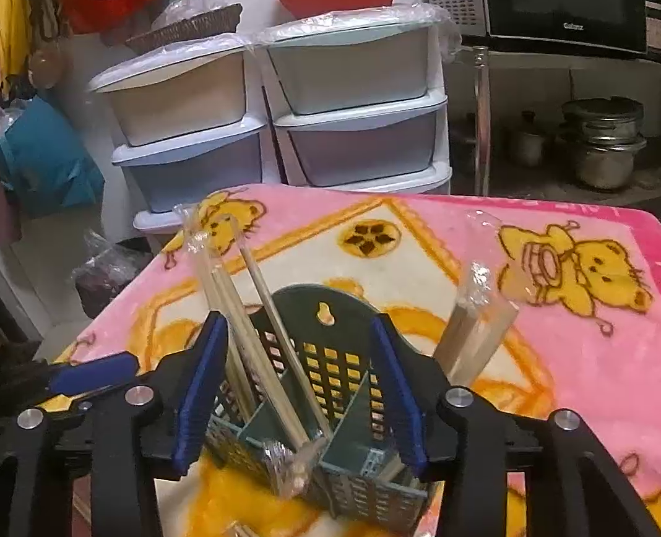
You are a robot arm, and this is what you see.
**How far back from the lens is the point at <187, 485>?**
27.0 cm

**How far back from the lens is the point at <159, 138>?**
69.1 cm

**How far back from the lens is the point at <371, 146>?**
72.6 cm

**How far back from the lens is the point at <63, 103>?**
83.0 cm

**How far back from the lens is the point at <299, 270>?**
49.6 cm

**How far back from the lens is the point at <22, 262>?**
110.9 cm

